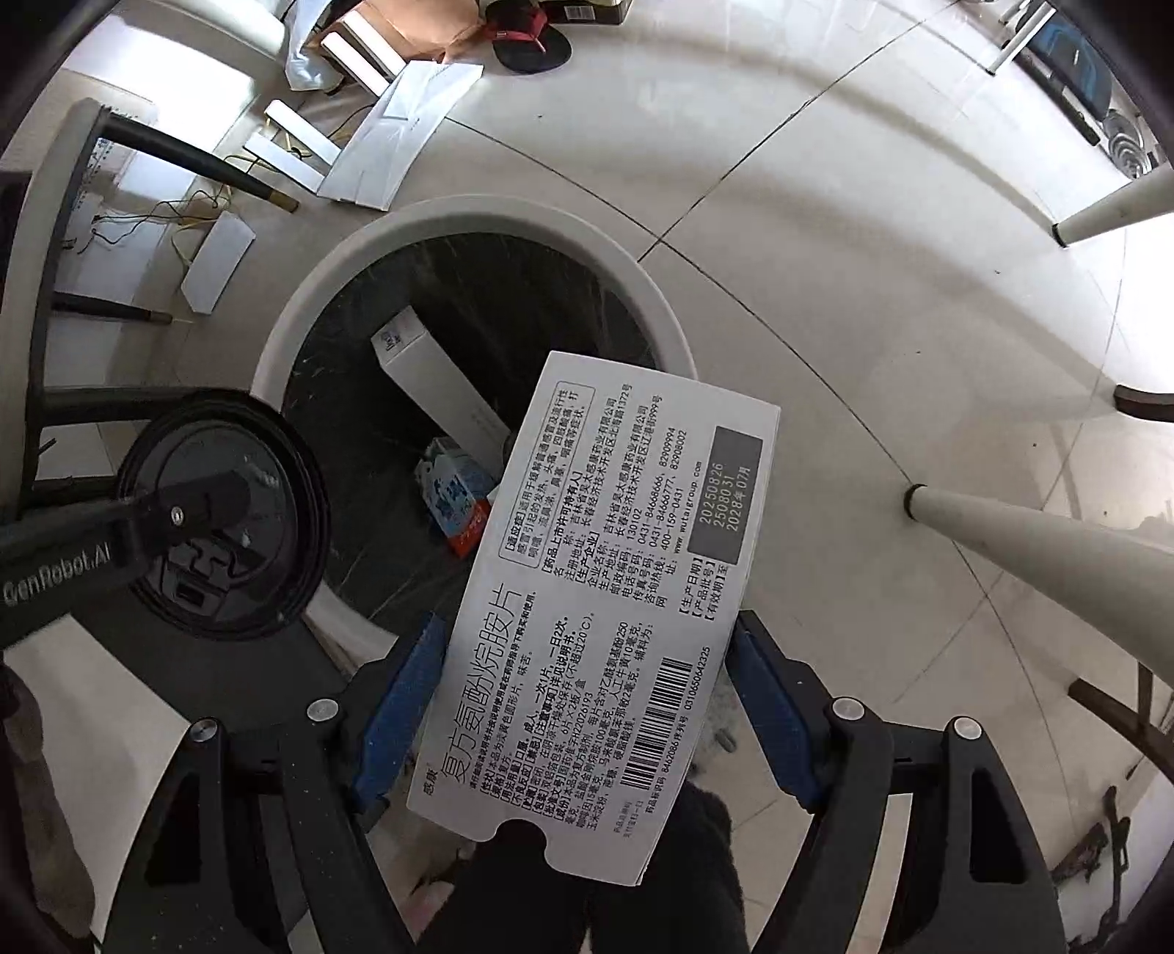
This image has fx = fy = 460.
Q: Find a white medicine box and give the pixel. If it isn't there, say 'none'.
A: (x=608, y=587)
